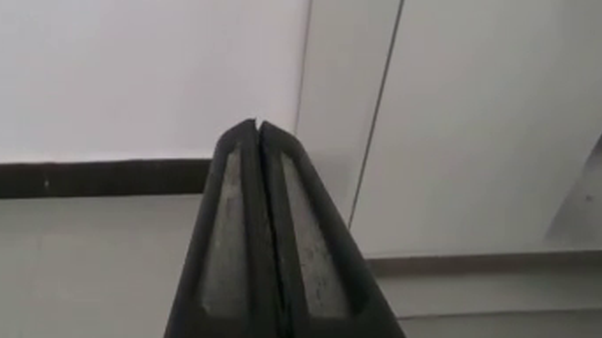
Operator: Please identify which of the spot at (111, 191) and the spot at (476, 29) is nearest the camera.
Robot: The spot at (476, 29)
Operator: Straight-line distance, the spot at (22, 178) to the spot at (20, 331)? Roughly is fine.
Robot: 23 cm
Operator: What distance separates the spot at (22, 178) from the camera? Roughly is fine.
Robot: 78 cm
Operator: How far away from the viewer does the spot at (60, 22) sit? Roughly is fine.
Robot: 66 cm
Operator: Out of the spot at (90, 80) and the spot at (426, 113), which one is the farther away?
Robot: The spot at (90, 80)
